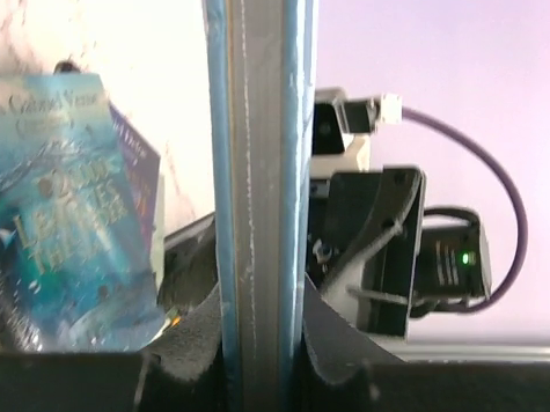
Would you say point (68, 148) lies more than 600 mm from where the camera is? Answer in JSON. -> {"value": false}
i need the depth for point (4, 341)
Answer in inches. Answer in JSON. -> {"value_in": 9.3}
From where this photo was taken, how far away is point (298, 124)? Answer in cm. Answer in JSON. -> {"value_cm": 6.1}
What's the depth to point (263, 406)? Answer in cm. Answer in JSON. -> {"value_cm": 7.4}
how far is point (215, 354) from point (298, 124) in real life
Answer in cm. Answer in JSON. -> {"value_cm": 4.4}
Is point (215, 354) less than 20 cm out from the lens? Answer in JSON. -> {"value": true}
